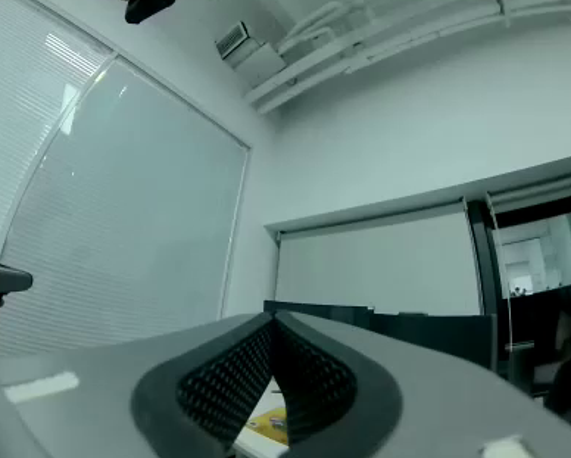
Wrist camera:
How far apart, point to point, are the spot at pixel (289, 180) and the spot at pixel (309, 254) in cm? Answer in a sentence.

The distance is about 58 cm.

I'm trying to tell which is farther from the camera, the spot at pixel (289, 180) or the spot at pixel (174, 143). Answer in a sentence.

The spot at pixel (289, 180) lies farther out.

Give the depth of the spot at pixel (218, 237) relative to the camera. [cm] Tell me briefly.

Roughly 139 cm from the viewpoint.

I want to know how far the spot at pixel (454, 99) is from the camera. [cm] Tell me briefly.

Close to 104 cm.

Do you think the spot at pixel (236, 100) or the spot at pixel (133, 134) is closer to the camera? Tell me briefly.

The spot at pixel (133, 134).

